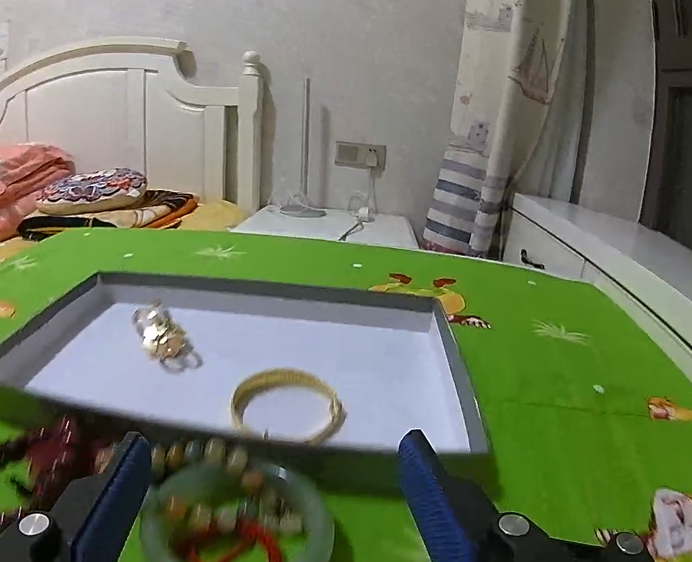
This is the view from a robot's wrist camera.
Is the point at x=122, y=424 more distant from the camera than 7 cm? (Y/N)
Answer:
Y
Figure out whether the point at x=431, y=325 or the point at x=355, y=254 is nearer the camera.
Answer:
the point at x=431, y=325
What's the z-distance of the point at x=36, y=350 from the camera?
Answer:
~24.2 cm
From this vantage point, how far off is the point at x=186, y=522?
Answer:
~14.0 cm
